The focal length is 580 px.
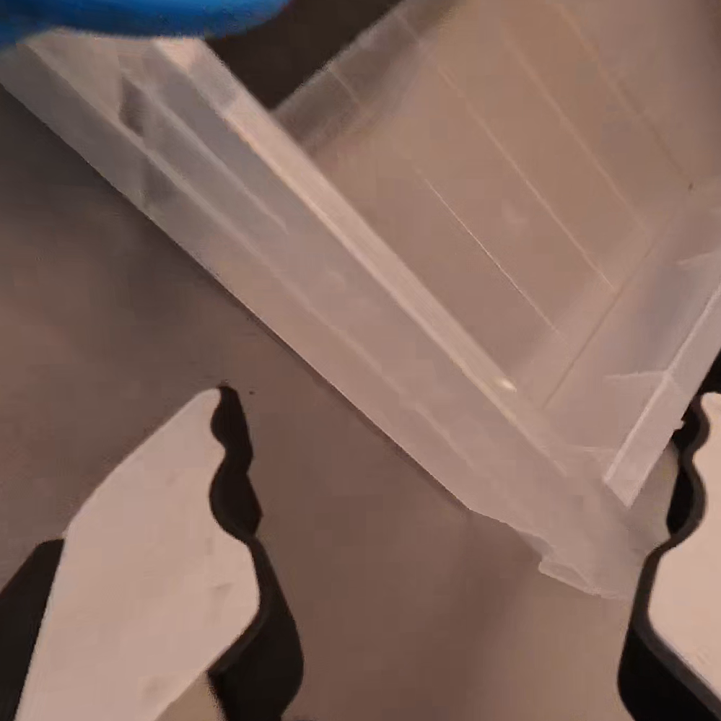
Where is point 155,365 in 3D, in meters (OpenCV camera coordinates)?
(-0.053, 0.003, 0.170)

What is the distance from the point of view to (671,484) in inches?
8.98

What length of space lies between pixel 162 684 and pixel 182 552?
0.021m

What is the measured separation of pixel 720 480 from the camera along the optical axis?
0.084 meters

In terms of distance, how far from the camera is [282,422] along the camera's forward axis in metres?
0.178

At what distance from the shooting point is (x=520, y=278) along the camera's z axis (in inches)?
8.46

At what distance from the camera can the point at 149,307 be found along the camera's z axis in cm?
17.1

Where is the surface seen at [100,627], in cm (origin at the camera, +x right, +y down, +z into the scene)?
(-3.1, 3.3, 7.6)

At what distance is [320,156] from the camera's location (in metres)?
0.195

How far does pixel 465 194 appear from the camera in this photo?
8.33 inches

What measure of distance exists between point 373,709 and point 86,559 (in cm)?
12.6

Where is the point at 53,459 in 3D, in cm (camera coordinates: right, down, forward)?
(-7.4, 2.6, 15.8)

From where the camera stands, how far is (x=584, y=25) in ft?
0.786

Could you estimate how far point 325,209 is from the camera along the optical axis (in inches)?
3.91
